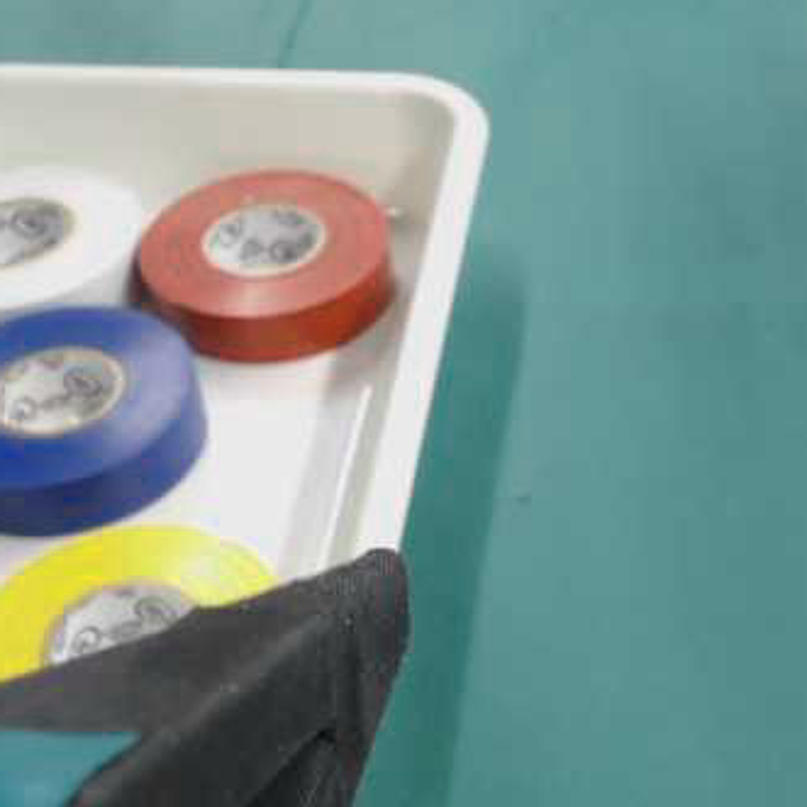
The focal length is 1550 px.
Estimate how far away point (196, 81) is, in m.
0.495
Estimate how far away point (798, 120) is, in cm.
56.1
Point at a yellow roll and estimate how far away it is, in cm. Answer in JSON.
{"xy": [115, 586], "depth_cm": 37.7}
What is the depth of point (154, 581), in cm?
37.7
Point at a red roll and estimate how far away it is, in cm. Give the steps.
Location: (266, 262)
Endpoints: (140, 265), (388, 265)
Size in the image = 388 − 140 = 248 px
Real size ≈ 7.4 cm
Distance = focal length × real size / size in the image = 1550 × 7.4 / 248 = 46.2 cm
